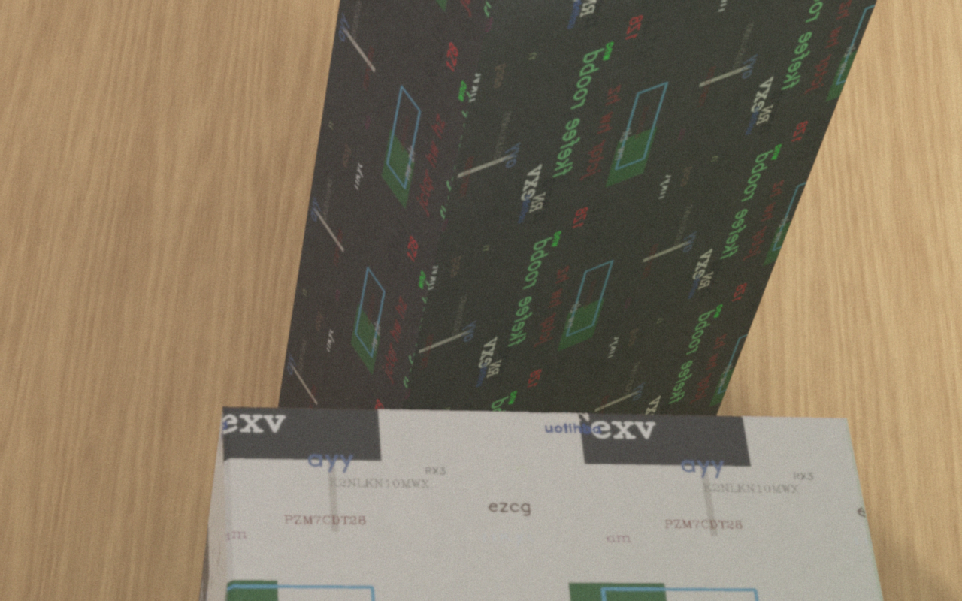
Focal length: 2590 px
From the viewpoint of this photo, point (942, 1) is twenty-seven inches away.
Comparing point (389, 80) with point (644, 412), the nearer to the camera is point (389, 80).
Between point (309, 123) and point (498, 408), the distance is five inches.
Point (389, 80) and point (644, 412) are five inches apart.
In the real scene, point (158, 89) and point (697, 381) are separated by six inches, point to point.
